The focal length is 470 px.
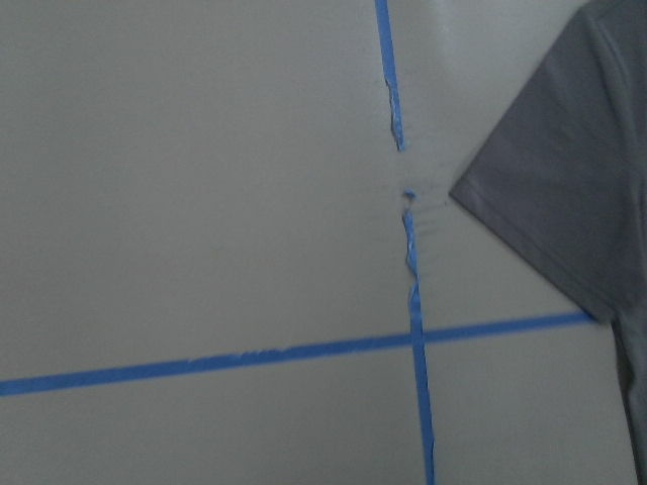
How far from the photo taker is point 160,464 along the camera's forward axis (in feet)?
1.06

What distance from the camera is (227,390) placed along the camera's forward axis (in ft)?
1.10

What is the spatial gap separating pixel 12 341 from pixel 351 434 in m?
0.24

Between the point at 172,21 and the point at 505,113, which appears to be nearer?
the point at 172,21

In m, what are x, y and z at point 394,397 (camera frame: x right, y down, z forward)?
(0.054, 0.115, 0.356)

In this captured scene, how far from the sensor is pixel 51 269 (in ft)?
1.06

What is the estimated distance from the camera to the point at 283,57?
367mm

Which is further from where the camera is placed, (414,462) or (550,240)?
(550,240)

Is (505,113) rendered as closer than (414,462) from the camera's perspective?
No

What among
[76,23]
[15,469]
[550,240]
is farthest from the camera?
[550,240]

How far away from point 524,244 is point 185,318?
27.3 cm

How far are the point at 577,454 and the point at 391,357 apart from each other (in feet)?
0.57

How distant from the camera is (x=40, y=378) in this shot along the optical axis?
1.041 feet

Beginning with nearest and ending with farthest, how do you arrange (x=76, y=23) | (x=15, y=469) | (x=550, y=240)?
(x=15, y=469) < (x=76, y=23) < (x=550, y=240)

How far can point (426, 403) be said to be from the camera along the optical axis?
1.179 ft

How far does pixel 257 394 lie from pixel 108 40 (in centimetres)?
28.1

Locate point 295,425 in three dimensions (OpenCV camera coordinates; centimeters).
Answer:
(-2.1, 13.1, 34.2)

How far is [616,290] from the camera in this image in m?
0.39

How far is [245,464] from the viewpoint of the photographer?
33.3cm

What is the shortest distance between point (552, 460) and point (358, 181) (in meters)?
0.27

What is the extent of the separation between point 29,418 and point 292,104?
0.29 m

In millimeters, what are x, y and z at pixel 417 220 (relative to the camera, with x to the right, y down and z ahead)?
(74, -19, 372)

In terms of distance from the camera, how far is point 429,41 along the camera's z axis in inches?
15.31
